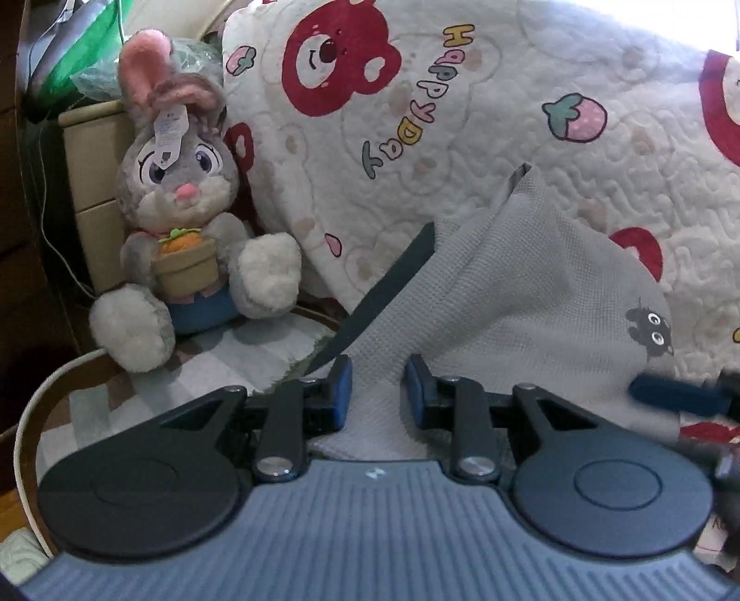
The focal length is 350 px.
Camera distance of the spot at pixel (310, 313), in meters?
0.577 meters.
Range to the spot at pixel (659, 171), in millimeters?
266 millimeters.
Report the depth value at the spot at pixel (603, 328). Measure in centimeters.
14.9 centimeters.
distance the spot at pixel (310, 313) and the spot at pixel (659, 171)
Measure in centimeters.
55.1 centimeters.
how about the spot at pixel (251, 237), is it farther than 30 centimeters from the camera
Yep.
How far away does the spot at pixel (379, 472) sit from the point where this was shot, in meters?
0.061 meters.
